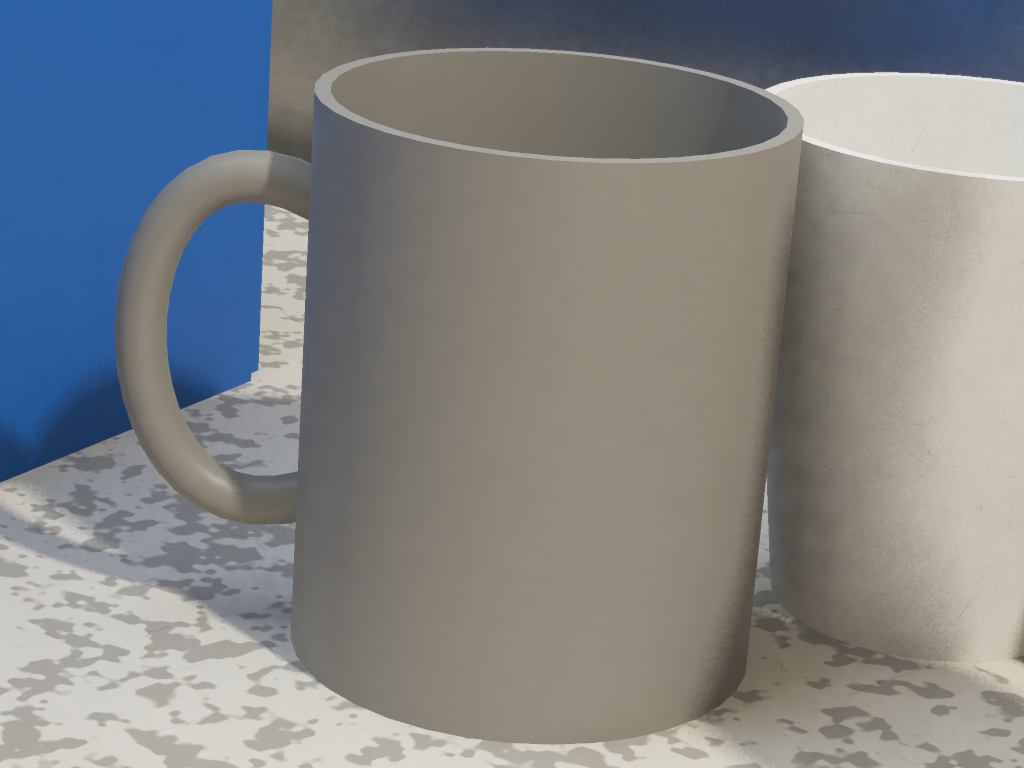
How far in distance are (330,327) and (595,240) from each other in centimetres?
5.7

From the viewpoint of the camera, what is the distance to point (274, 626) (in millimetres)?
526

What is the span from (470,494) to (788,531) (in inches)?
3.81

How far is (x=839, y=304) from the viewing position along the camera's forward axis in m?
0.509

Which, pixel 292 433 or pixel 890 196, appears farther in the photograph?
pixel 292 433

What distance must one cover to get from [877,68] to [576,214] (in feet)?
1.020

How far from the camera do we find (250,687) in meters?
0.500

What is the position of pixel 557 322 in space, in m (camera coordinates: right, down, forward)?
(0.008, -0.011, 0.459)

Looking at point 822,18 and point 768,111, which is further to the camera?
point 822,18

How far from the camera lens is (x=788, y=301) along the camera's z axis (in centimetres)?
52.2

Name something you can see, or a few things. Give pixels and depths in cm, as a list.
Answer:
- mug (510, 383): 46.3 cm

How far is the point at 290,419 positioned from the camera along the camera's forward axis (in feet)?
2.100

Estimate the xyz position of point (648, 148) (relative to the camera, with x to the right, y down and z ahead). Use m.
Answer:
(0.028, -0.048, 0.534)

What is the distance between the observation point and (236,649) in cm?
51.5

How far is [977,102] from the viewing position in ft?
1.867

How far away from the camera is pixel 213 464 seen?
517 mm

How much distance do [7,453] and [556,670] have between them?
16.6 cm

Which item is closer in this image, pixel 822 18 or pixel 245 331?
pixel 245 331
